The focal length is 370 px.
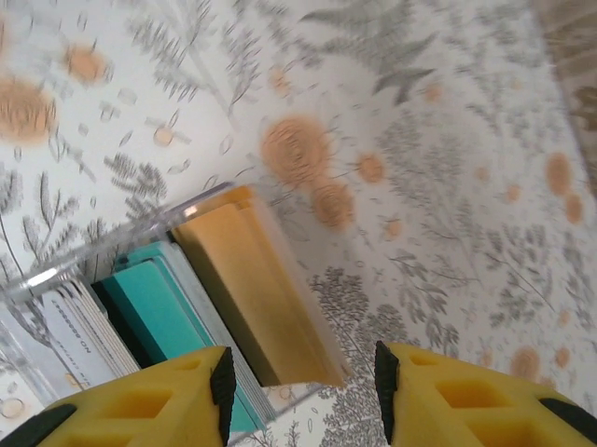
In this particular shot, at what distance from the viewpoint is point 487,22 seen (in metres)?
0.296

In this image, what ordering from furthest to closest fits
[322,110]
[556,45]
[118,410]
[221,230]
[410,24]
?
[556,45]
[410,24]
[322,110]
[221,230]
[118,410]

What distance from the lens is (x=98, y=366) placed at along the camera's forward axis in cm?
14.1

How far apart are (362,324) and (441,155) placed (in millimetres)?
140

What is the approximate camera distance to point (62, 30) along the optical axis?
0.572 feet

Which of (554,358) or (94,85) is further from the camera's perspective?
(554,358)

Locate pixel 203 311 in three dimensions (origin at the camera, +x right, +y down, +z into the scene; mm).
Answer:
(-37, 33, 137)

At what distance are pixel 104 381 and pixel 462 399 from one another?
135 millimetres

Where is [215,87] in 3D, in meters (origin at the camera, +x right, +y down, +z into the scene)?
(-0.048, -0.077, 0.205)

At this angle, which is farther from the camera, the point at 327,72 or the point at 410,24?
the point at 410,24

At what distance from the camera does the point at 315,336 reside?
14.4cm

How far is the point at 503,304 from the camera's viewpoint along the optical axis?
12.13 inches

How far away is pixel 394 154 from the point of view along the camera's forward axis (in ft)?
0.845

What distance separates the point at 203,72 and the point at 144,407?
17.9 centimetres

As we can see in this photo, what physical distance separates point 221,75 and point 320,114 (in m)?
0.065

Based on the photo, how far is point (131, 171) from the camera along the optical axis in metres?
0.188

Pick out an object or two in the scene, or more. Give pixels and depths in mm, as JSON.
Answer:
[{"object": "pale cards", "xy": [85, 326], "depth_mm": 135}, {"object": "teal card", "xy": [159, 308], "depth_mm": 142}, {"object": "orange card", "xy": [253, 290], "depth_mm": 147}]

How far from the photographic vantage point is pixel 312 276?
9.14 inches
